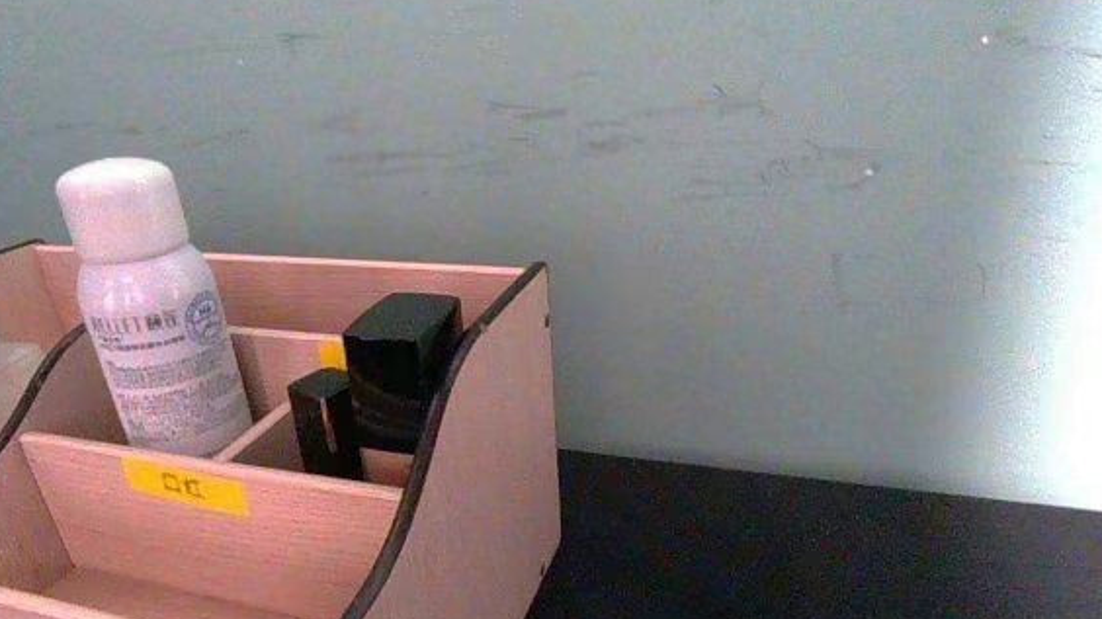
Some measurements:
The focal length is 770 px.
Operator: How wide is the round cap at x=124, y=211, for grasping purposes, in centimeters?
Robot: about 3.6 centimeters
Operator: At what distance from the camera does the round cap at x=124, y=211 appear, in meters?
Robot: about 0.240 meters
